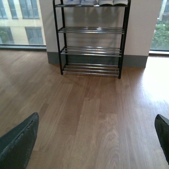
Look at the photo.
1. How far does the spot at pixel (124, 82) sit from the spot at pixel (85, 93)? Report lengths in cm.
About 34.3 centimetres.
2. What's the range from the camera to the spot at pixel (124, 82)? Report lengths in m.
About 1.129 metres.
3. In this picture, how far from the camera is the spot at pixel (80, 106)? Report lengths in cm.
About 89.2 centimetres.
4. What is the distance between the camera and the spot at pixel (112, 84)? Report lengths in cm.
About 111.6 centimetres.
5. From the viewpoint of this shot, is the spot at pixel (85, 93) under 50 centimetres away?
No.
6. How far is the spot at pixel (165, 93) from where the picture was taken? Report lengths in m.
About 0.997 metres.
